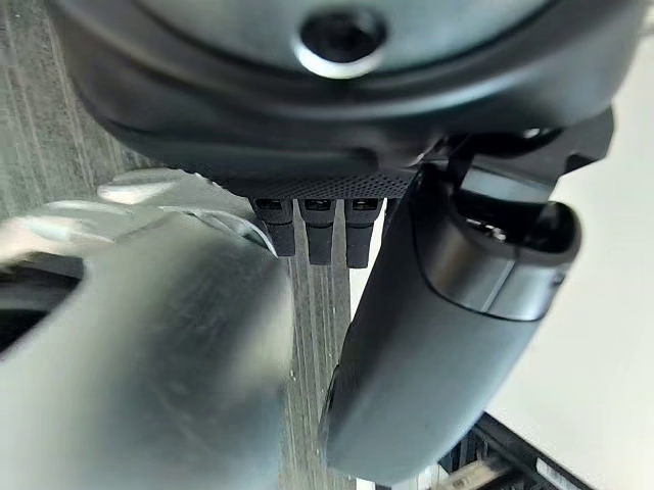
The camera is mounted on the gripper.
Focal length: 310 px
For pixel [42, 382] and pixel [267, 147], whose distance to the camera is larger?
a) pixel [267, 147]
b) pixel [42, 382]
b) pixel [42, 382]
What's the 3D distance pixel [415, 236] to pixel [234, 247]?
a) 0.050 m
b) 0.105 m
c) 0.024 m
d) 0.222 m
b) 0.105 m
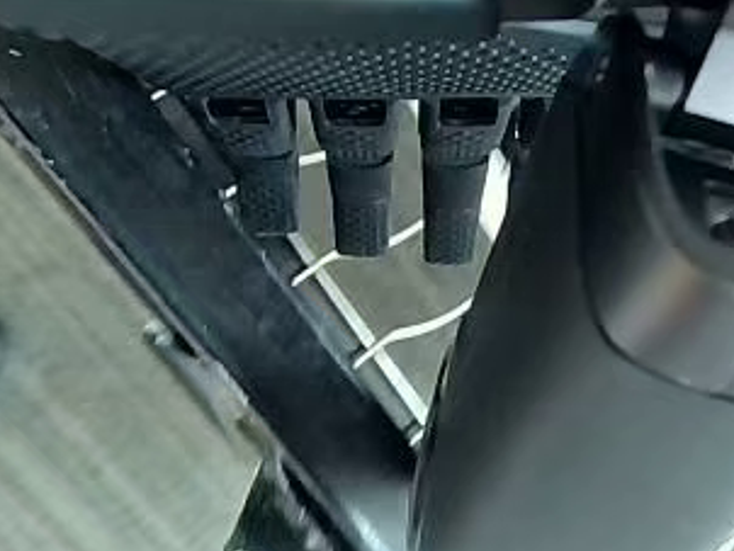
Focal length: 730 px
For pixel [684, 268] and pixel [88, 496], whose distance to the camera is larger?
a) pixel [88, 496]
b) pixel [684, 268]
a) pixel [88, 496]
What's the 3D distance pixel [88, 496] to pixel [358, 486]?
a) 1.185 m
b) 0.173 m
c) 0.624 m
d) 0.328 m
c) 0.624 m
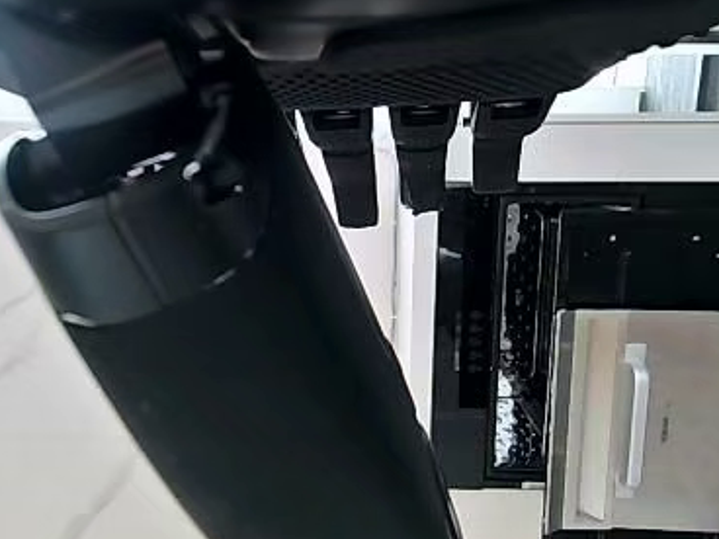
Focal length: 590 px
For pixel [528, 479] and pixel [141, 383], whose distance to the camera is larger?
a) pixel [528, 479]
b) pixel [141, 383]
a) pixel [528, 479]
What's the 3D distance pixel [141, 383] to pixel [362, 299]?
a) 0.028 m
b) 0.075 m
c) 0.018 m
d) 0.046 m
a) 0.028 m
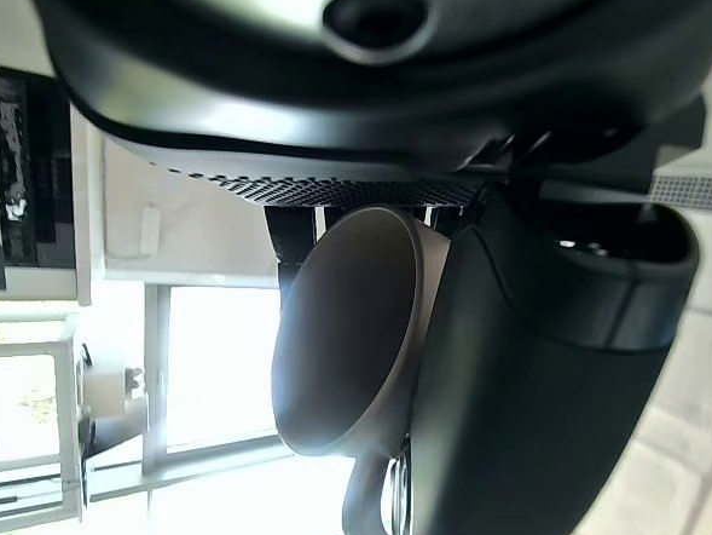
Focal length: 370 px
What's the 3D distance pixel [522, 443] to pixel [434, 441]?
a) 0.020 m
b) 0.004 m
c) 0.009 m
a) 0.020 m
